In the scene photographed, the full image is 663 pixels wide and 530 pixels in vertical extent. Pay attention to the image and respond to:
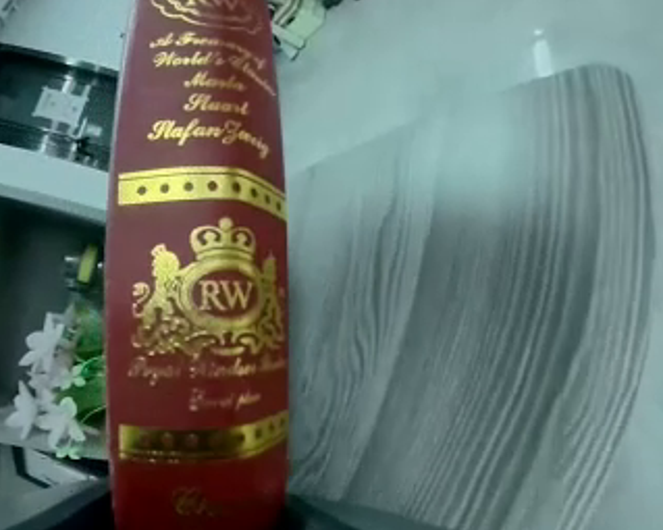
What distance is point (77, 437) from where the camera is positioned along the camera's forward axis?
202mm

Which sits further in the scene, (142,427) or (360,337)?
(360,337)

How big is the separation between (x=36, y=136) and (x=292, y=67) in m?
2.130

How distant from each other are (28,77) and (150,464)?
3561 mm

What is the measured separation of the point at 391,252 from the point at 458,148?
56 mm

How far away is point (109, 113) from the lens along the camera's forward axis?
7.311ft

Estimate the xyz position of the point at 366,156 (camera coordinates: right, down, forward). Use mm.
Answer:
(22, -63, 193)

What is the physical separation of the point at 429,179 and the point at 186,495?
0.157m

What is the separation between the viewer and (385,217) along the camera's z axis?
6.62 inches

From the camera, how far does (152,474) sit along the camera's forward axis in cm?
5.5

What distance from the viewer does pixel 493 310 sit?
0.378 feet

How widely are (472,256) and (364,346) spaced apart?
2.40 inches

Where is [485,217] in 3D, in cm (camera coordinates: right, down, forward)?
(6.0, -1.9, 12.9)

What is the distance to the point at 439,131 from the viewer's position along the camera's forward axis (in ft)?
0.519

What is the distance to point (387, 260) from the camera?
159 millimetres

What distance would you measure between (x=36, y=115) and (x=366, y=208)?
3.231 metres

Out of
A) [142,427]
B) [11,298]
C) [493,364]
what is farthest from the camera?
[11,298]

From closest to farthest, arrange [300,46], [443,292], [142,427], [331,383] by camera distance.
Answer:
1. [142,427]
2. [443,292]
3. [331,383]
4. [300,46]

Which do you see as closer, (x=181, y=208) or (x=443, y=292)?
(x=181, y=208)

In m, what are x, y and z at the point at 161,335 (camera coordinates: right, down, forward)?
(-0.038, 0.016, 0.062)

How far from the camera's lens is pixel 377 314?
0.499 ft

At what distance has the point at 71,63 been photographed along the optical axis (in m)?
2.020
